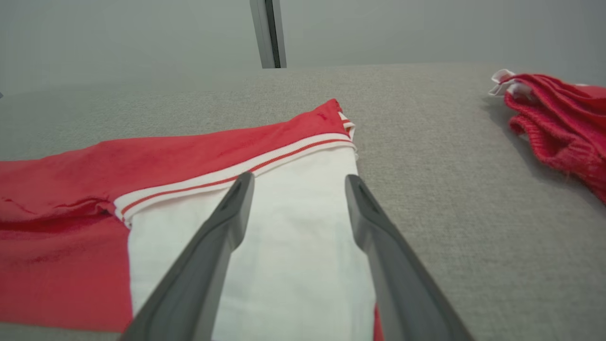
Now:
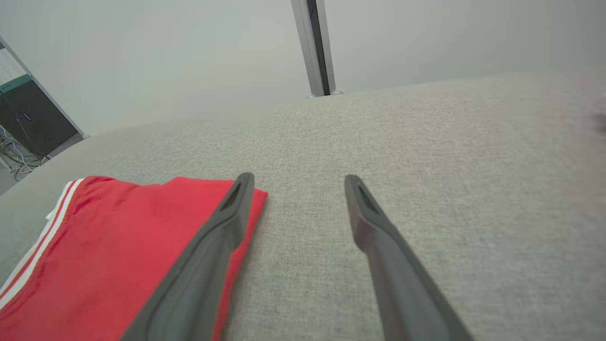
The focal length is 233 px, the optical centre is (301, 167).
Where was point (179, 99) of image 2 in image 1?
[117, 63]
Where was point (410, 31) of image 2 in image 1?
[358, 17]
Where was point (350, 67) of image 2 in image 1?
[301, 47]
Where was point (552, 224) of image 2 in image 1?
[424, 174]
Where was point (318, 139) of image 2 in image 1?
[249, 103]
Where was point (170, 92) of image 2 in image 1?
[107, 55]
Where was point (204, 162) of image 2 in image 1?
[129, 120]
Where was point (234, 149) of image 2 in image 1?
[163, 109]
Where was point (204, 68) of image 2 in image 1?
[147, 31]
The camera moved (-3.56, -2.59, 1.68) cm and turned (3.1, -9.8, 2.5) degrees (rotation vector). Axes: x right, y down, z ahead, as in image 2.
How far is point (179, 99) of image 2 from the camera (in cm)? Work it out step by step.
In image 1: (117, 63)
Lens distortion: small
With the camera's turn undone = (117, 63) rotated by (-3.1, 9.8, -2.5) degrees = (174, 94)
Parallax in x = 174 - 179 = -5 px, too small to triangulate
Estimated depth ≈ 75.2 cm
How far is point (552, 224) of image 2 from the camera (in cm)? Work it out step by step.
In image 1: (424, 174)
Lens distortion: too large to triangulate
Estimated depth ≈ 13.4 cm
